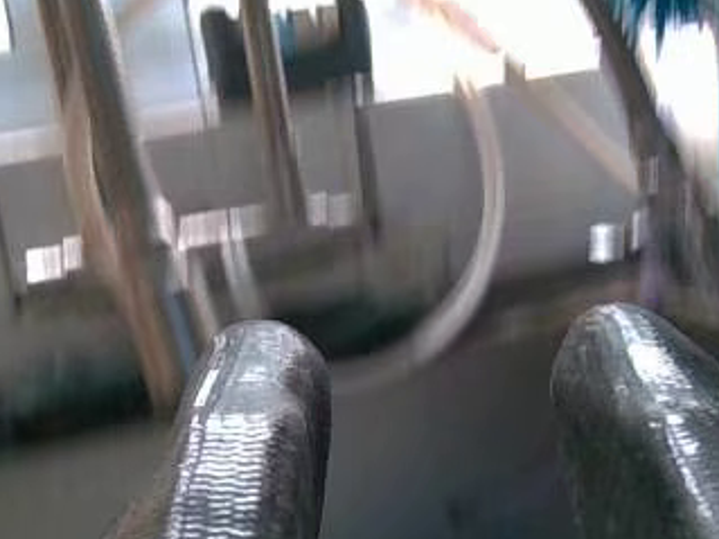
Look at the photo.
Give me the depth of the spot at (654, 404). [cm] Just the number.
7.7

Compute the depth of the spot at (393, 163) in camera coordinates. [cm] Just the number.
50.4

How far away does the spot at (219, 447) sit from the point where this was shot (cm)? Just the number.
6.9

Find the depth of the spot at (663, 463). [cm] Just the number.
7.0

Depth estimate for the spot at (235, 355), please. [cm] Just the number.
8.7

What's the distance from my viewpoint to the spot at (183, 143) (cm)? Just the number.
48.0

